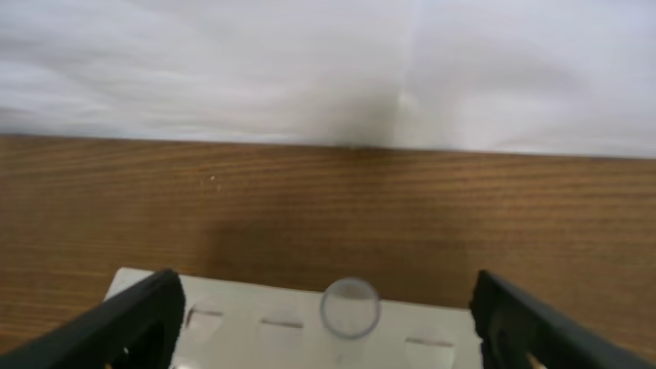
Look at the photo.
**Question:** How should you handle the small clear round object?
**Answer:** Gently, with a light grip

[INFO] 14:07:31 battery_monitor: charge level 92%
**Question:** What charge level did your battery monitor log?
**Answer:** 92%

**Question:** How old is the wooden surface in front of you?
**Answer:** I can't tell its age from a photo.

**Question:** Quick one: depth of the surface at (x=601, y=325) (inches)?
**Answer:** 8.1

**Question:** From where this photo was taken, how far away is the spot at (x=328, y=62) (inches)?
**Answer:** 8.6

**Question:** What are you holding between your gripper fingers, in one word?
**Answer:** Nothing

